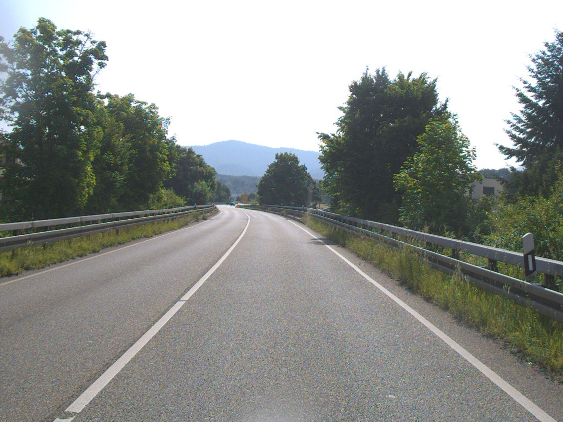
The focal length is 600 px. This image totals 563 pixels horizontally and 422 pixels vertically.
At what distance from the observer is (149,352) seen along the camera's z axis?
20.3 feet

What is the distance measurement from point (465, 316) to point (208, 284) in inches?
198

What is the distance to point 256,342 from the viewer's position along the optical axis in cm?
668

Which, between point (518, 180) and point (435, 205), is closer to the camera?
point (435, 205)

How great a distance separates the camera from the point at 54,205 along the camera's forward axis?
70.4 feet

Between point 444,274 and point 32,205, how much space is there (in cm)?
1550

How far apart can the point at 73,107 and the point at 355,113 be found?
12634 millimetres

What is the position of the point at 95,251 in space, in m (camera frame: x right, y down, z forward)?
(-5.72, 1.18, 18.57)

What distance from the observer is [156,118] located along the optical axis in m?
35.8

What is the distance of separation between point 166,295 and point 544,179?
29696 millimetres

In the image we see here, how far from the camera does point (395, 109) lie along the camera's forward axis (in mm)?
29019

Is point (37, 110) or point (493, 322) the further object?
point (37, 110)

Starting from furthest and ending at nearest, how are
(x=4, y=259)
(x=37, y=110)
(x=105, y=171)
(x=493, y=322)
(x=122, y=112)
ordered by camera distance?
(x=122, y=112)
(x=105, y=171)
(x=37, y=110)
(x=4, y=259)
(x=493, y=322)

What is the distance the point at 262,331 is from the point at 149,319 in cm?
157

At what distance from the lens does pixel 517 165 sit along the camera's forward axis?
44.5 meters

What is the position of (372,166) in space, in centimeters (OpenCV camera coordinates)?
(427, -200, 2798)

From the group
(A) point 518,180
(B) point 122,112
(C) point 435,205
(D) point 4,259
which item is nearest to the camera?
(D) point 4,259

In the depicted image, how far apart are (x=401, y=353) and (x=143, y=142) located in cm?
2949

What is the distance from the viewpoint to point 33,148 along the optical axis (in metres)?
21.6

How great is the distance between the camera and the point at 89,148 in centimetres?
2365

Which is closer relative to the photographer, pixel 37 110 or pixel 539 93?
pixel 37 110

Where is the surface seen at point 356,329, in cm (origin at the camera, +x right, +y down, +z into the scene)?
(93, 141, 741)

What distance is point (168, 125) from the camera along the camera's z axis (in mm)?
38058
